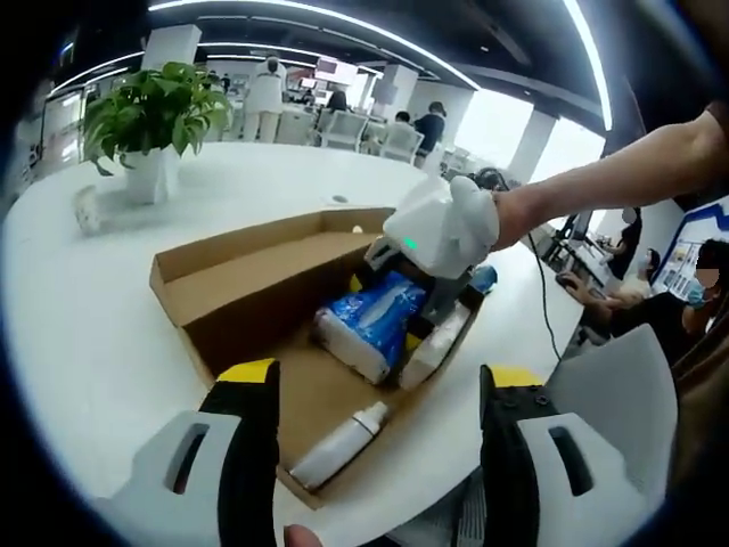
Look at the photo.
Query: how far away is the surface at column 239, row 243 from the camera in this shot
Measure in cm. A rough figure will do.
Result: About 30cm.
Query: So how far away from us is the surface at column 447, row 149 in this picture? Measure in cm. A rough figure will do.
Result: Somewhere near 448cm.
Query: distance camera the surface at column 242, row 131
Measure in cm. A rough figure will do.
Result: Depth: 216cm.
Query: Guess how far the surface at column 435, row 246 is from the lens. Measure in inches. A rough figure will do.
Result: It's roughly 6in from the lens.
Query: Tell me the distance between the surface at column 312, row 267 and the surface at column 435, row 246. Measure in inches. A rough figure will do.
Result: The distance is about 5in.
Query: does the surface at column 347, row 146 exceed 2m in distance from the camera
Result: yes
